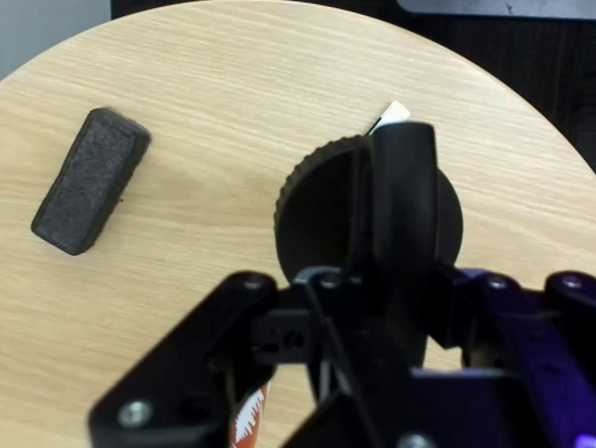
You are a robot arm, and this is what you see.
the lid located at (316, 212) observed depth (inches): 7.3
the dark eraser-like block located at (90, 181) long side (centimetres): 12.9
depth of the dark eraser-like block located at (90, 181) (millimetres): 420
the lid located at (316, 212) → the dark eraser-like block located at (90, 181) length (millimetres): 295
